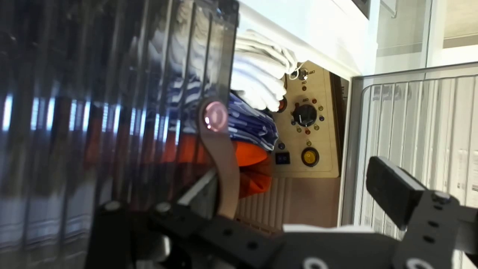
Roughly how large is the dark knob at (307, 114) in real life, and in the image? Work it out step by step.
Physical span ≈ 2.9 cm
Endpoints: (294, 119), (316, 111)
Span in pixels = √((316 − 294)² + (119 − 111)²) = 23 px
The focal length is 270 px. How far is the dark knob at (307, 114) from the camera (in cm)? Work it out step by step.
Depth = focal length × physical span / span in pixels = 270 × 2.9 / 23 = 34.0 cm
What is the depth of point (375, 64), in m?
0.287
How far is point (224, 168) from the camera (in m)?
0.149
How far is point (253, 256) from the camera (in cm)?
8.0
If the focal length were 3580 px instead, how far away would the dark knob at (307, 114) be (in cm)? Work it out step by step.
Depth = focal length × physical span / span in pixels = 3580 × 2.9 / 23 = 451.4 cm
